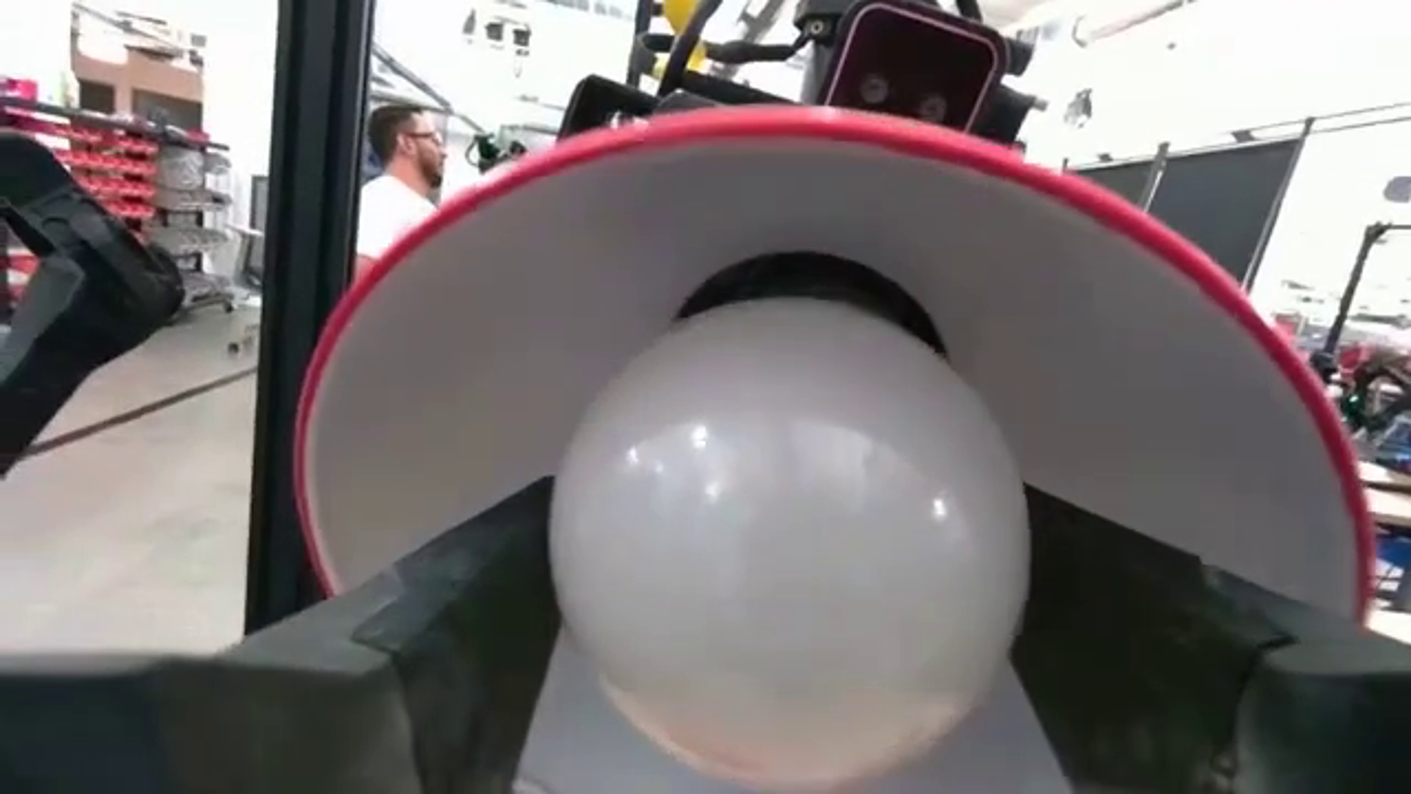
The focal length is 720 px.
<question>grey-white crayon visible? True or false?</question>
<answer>False.</answer>
